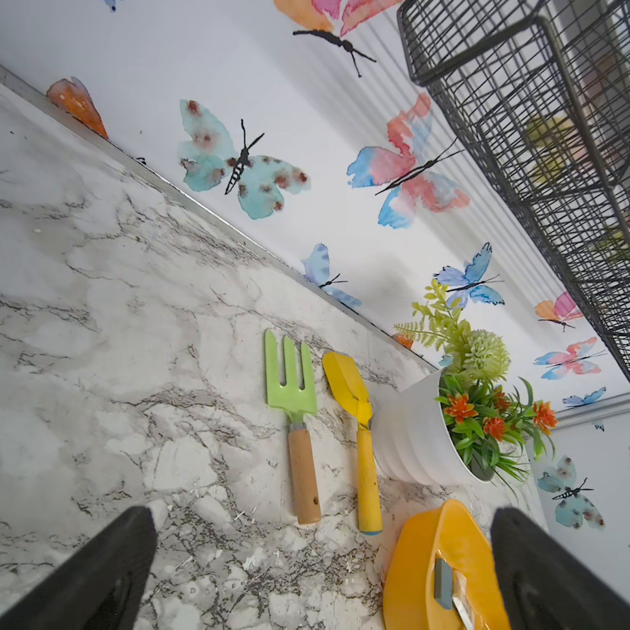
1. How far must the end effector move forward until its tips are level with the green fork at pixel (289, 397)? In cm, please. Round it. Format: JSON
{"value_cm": 25}
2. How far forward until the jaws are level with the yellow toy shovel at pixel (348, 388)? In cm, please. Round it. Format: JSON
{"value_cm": 29}
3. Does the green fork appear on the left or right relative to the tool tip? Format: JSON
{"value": "left"}
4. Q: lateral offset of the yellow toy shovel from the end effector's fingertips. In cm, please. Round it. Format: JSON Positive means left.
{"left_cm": -4}
